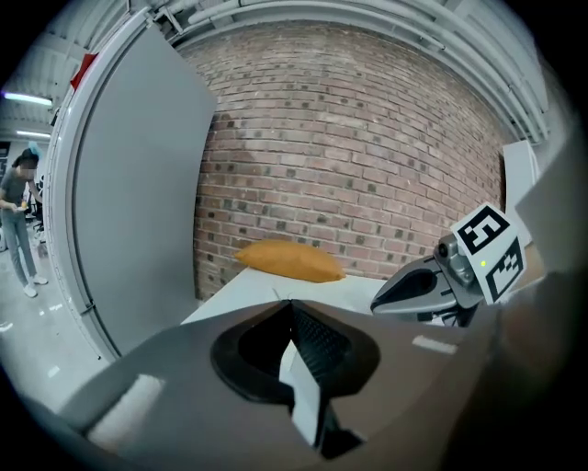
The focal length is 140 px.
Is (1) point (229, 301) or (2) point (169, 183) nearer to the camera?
(1) point (229, 301)

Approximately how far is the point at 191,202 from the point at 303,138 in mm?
591

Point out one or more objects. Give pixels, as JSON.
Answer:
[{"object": "person", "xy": [15, 217]}]

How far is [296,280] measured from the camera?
0.495 meters

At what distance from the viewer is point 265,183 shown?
0.600 meters

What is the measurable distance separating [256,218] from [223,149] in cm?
39.7

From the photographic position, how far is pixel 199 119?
43.6 centimetres

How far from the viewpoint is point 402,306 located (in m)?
0.127

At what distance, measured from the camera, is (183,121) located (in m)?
0.364

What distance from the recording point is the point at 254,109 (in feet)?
1.802

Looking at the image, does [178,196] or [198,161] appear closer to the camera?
[178,196]

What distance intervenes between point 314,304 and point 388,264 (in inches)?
27.10

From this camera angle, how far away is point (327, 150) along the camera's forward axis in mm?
550

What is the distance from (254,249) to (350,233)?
418mm

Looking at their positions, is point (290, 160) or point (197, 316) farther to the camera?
point (290, 160)

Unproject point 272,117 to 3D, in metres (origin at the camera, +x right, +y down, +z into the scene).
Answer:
(-0.092, -0.557, 0.549)

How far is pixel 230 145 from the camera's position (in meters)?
0.589

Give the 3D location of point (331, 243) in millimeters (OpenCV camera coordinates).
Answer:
(178, 45, 611)
